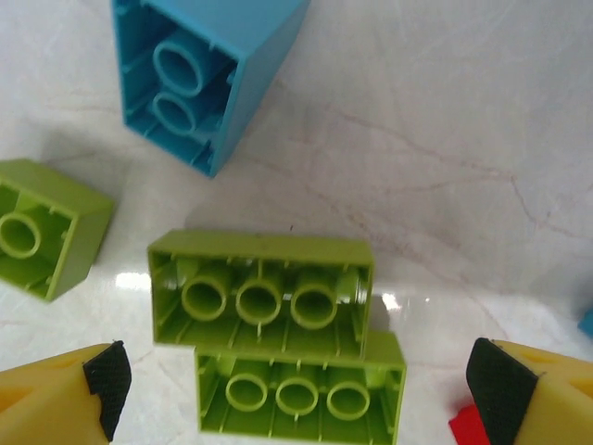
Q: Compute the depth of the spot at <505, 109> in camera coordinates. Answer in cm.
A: Somewhere near 10.6 cm.
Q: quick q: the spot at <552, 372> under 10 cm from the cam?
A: Yes
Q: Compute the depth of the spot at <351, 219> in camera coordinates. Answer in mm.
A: 119 mm from the camera.
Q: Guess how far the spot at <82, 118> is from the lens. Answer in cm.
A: Around 11.7 cm.
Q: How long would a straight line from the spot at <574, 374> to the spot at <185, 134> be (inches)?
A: ~4.2 in
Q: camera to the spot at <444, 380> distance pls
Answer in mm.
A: Close to 132 mm.
